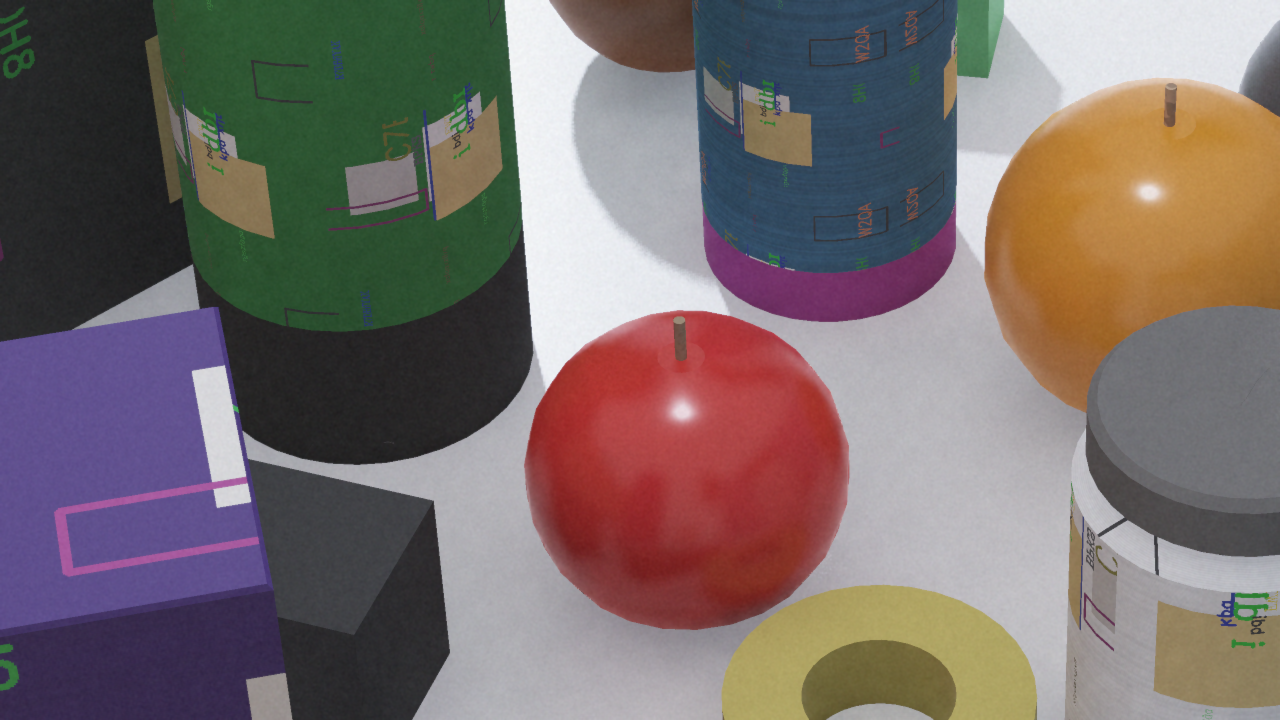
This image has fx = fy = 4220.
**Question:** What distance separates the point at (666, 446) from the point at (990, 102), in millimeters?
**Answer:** 212 mm.

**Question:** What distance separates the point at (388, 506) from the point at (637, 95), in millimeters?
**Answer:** 208 mm.

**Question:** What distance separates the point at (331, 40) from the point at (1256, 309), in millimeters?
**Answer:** 201 mm.

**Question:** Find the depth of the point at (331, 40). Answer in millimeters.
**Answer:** 880 mm.

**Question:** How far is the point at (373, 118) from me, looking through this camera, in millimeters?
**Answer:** 895 mm.

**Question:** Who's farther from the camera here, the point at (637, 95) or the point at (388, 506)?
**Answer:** The point at (637, 95).

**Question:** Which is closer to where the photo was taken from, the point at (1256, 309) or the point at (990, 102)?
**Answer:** The point at (1256, 309).

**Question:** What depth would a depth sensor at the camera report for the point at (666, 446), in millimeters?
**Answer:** 871 mm.

